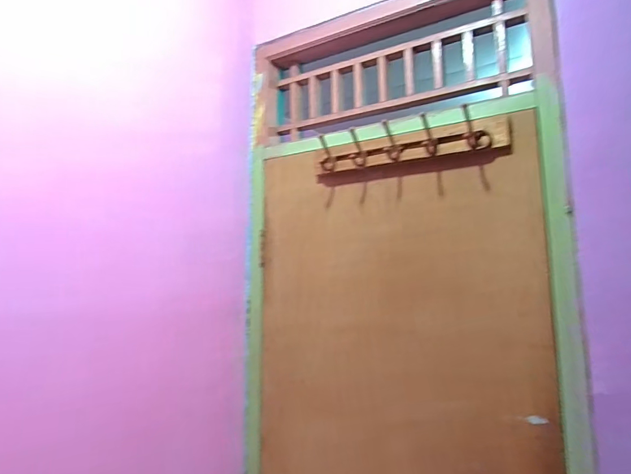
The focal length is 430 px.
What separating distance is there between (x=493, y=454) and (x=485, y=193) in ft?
1.858

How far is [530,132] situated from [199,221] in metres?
0.933

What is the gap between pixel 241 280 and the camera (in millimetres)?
1365

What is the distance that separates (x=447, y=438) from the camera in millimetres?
949

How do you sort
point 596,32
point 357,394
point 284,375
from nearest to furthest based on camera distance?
point 596,32 → point 357,394 → point 284,375

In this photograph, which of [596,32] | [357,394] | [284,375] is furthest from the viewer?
[284,375]

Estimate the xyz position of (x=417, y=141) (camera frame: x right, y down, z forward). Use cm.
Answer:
(25.5, -23.8, 104.0)

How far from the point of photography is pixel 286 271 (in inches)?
50.98

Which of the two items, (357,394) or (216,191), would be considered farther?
(216,191)

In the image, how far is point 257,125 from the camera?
1399 millimetres

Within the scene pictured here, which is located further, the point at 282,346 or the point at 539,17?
the point at 282,346

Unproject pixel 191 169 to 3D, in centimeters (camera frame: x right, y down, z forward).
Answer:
(-36.8, -20.2, 127.4)

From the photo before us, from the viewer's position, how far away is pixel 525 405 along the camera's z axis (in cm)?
90.2

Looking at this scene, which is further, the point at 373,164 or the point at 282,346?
the point at 282,346

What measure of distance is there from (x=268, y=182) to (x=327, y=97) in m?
0.332

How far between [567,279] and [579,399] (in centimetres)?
24.1

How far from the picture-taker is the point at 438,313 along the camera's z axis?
102.3 centimetres

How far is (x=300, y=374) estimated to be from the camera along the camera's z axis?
124.1 cm

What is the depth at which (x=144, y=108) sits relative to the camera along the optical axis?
120.1 cm

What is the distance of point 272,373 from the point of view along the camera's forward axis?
51.07 inches

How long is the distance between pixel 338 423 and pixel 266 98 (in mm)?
1015

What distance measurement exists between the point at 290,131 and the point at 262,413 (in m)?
0.875

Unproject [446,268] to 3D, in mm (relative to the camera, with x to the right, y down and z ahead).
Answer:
(320, 75, 1033)
